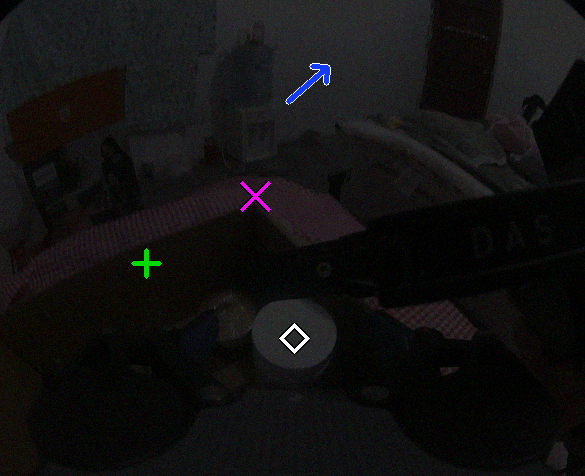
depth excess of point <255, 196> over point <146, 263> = 26 centimeters
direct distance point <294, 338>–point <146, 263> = 15 centimeters
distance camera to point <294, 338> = 16 centimeters
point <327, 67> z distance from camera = 172 centimeters
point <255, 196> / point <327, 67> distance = 183 centimeters
